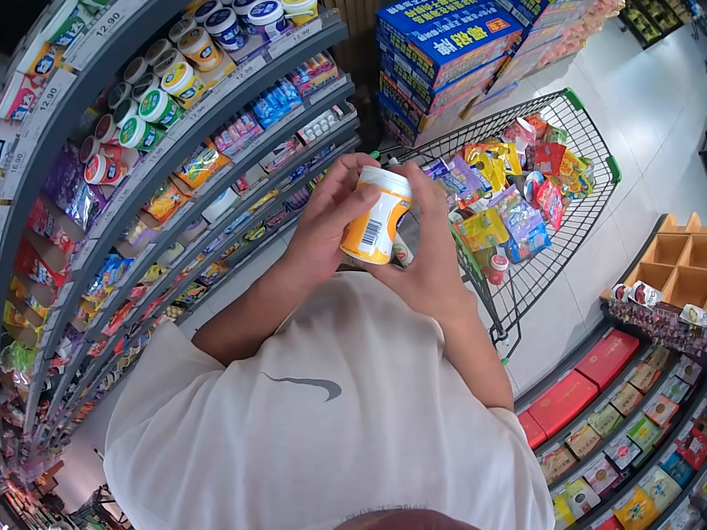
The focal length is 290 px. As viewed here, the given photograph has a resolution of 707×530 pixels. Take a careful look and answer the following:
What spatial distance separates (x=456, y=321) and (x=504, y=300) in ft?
1.709

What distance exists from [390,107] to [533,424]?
1.530m

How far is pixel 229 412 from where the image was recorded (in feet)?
0.586

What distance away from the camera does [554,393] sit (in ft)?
3.701

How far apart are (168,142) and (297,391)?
438mm

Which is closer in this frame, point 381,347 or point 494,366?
point 381,347

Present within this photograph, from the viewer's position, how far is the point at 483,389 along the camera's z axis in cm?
32.5

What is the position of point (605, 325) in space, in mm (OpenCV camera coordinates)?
(1500, 340, 1203)

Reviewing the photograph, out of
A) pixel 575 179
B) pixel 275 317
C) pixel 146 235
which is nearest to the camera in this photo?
pixel 275 317

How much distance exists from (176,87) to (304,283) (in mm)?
353

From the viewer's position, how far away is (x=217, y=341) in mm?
331

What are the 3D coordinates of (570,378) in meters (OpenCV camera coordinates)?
(1.150, 0.581, 1.128)

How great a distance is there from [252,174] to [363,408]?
2.636 feet

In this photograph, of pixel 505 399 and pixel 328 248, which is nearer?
pixel 328 248

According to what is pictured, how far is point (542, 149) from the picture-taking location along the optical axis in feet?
2.441

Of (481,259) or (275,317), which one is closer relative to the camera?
(275,317)

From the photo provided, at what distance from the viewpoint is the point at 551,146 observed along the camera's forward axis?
0.715m

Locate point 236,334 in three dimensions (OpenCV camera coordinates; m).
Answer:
(-0.141, 0.084, 0.324)

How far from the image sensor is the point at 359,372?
0.834 ft

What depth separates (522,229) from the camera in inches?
28.97

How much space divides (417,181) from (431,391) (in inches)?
7.48

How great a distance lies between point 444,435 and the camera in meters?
0.201

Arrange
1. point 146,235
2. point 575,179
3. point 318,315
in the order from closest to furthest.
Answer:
point 318,315 < point 146,235 < point 575,179
